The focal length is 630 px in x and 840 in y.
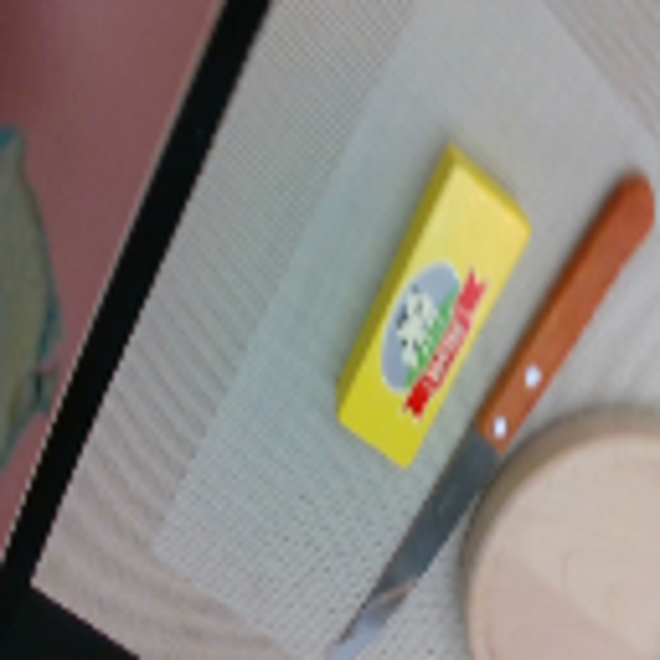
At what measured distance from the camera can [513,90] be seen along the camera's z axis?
0.241m

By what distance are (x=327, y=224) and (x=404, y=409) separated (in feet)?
0.214

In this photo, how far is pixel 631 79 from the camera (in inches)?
9.54

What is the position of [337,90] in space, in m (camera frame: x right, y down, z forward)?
(0.003, -0.069, 0.236)

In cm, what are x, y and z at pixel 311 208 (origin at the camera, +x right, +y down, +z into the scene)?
(-0.7, -3.8, 24.9)

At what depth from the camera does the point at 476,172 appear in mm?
239

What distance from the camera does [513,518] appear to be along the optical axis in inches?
11.00

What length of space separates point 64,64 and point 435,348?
0.158 metres

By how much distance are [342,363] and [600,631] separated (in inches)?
6.09

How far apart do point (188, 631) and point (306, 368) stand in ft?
0.384

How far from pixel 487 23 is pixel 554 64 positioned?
2.9cm

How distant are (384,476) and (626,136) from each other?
14.6cm

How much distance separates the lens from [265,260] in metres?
0.253

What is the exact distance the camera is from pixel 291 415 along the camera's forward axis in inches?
10.81

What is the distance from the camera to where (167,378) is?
26.5cm

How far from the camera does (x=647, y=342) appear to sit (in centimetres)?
25.9

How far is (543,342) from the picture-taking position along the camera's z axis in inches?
10.21

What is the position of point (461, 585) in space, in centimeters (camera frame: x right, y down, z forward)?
(6.2, 8.7, 29.5)
